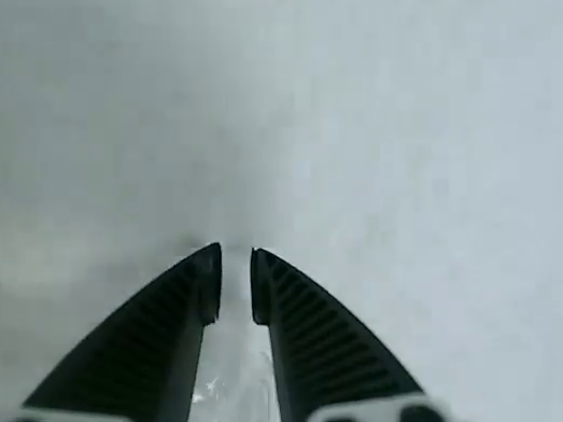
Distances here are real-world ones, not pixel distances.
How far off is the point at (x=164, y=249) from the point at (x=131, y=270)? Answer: Roughly 1.2 cm.
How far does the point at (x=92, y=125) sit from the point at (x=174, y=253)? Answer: Roughly 4.4 cm.
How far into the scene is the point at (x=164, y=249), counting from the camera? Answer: Roughly 14.5 cm.
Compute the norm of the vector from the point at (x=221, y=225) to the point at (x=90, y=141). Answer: Roughly 4.4 cm.
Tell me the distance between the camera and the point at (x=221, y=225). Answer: Roughly 14.5 cm.
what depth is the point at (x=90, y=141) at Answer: Roughly 13.3 cm.
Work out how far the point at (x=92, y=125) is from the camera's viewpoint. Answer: Roughly 13.1 cm.
